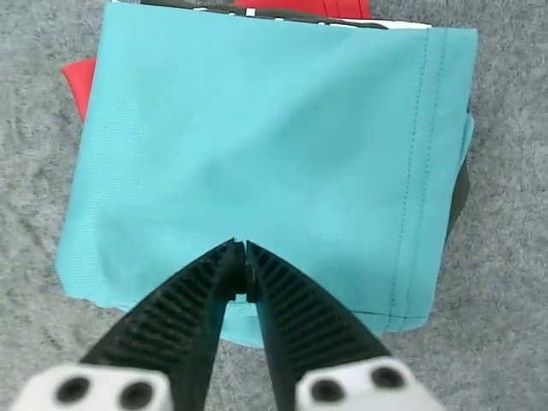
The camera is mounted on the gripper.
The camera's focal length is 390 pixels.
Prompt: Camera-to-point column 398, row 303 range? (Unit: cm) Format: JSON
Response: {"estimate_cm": 16.2}

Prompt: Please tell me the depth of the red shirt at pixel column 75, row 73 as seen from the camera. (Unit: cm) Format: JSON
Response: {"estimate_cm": 21.9}

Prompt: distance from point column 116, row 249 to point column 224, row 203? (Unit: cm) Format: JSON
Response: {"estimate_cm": 5.0}

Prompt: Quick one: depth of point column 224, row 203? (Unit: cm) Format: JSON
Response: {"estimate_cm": 16.8}

